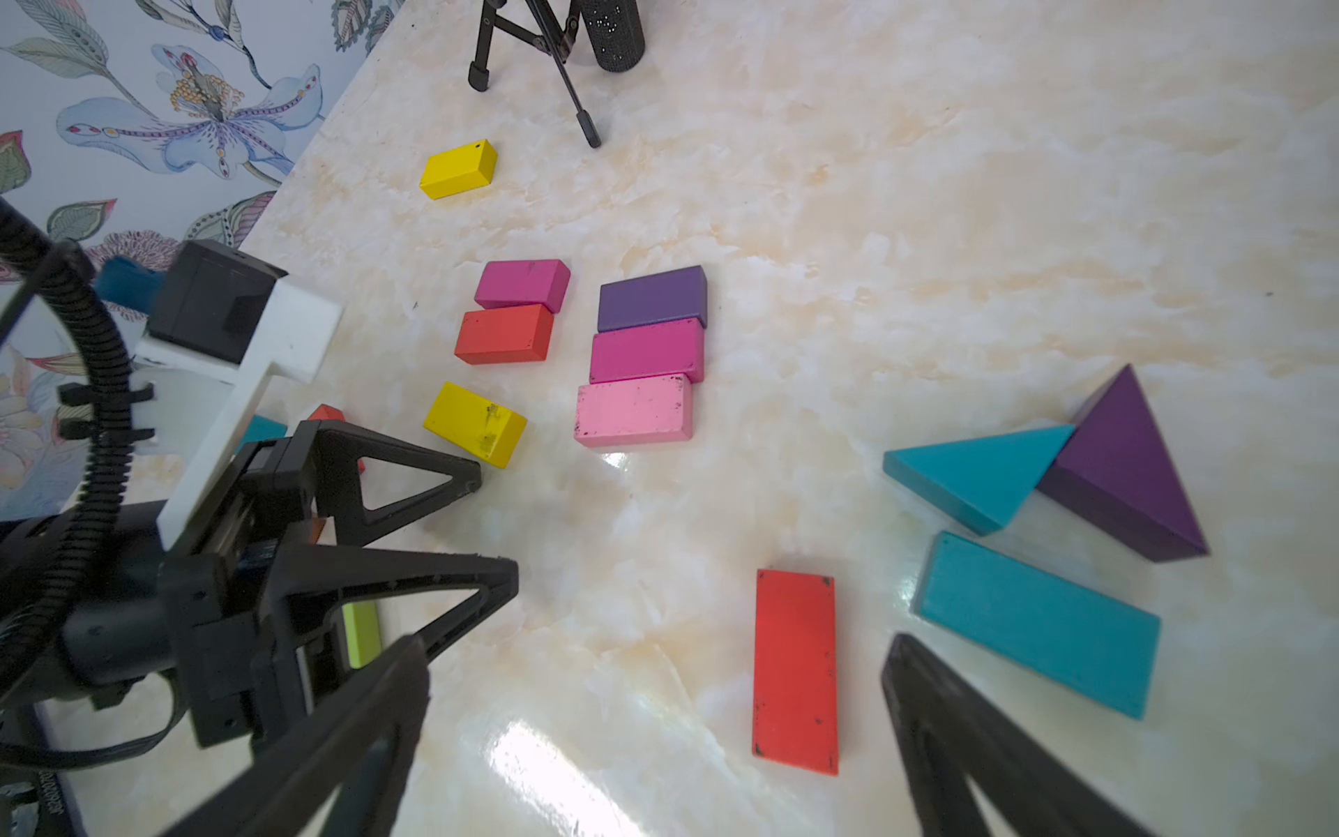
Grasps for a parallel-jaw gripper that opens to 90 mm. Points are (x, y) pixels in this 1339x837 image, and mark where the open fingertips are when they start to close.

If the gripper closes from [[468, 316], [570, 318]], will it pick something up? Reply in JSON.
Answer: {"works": true}

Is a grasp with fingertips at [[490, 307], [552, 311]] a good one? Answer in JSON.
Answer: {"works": false, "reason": "too_narrow"}

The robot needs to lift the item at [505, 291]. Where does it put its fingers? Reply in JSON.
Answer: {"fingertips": [[471, 306], [575, 312]]}

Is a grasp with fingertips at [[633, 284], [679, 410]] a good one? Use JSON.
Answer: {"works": false, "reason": "finger_hits_object"}

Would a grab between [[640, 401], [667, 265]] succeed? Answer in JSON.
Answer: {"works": false, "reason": "finger_hits_object"}

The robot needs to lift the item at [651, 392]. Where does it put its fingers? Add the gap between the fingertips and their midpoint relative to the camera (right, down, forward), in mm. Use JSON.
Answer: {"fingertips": [[584, 365], [726, 357]], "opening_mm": 84, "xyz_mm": [-2, -21, 256]}

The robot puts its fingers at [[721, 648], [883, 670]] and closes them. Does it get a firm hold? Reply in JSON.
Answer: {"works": true}

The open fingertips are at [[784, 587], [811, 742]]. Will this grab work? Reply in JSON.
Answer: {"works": false, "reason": "too_narrow"}

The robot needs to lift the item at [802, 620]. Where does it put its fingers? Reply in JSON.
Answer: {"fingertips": [[733, 650], [868, 672]]}

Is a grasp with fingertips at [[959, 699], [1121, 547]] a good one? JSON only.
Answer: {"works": false, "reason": "blocked"}

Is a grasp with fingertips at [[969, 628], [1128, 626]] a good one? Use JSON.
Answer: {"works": false, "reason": "too_narrow"}

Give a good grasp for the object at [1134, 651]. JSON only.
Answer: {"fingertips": [[979, 677], [1068, 559]]}

